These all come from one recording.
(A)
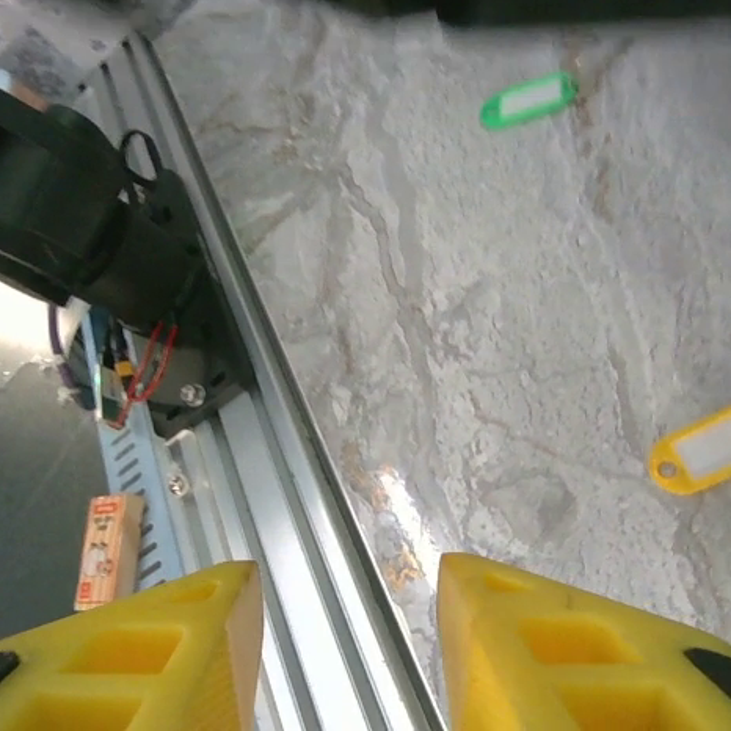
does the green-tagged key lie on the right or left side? right
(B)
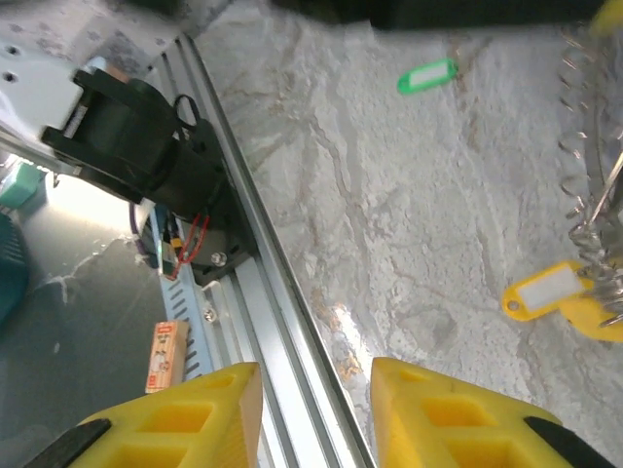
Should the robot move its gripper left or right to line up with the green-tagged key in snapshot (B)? right
